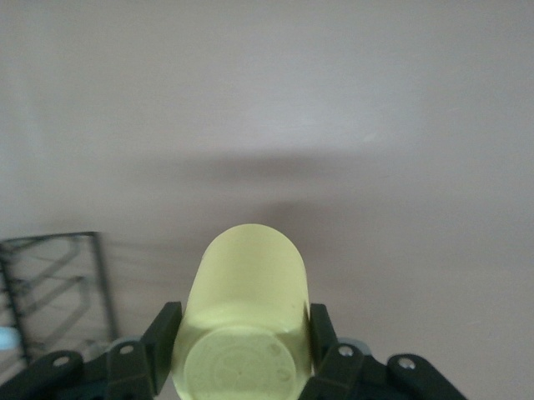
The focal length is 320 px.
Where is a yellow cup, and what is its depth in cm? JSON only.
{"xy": [242, 349], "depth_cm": 12.5}
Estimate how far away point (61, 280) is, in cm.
40.9
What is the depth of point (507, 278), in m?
0.38
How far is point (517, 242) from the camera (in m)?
0.37
